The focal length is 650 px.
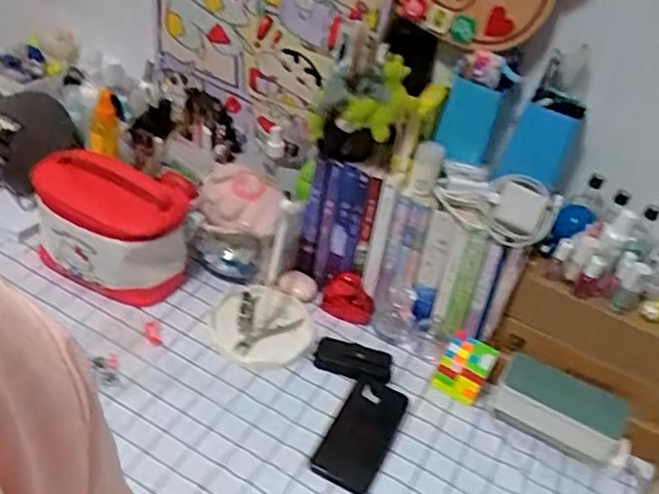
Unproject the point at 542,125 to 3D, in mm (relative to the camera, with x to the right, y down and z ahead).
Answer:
(286, -164, 877)

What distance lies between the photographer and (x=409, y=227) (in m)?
0.877

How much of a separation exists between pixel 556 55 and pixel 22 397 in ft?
2.177

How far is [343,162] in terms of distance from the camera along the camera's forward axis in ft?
2.837

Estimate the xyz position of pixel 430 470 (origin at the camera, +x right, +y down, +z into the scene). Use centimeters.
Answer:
(12.0, 26.5, 77.3)

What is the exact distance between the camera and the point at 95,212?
809 millimetres

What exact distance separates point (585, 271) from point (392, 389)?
0.286 m

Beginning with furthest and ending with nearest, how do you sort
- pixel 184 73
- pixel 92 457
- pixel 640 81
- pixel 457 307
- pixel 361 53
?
pixel 184 73 > pixel 457 307 > pixel 361 53 > pixel 640 81 > pixel 92 457

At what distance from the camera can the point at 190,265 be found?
0.953m

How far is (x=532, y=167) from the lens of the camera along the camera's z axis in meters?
1.006

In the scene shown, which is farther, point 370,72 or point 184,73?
point 184,73

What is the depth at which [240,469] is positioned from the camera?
730 millimetres

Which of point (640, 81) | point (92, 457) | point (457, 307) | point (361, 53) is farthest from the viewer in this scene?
point (457, 307)

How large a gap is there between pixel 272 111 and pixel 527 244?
43.8 cm

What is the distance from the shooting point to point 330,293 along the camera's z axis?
3.124 feet

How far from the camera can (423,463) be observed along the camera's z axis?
778mm

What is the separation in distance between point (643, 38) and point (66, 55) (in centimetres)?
92.0

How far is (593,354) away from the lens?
0.827 meters

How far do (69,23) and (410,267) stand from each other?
2.321ft

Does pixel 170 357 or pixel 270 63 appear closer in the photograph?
pixel 170 357

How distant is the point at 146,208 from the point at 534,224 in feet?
1.617

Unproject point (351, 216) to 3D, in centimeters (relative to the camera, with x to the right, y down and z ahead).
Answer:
(3.0, -4.2, 89.5)

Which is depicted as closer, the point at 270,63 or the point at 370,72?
the point at 370,72
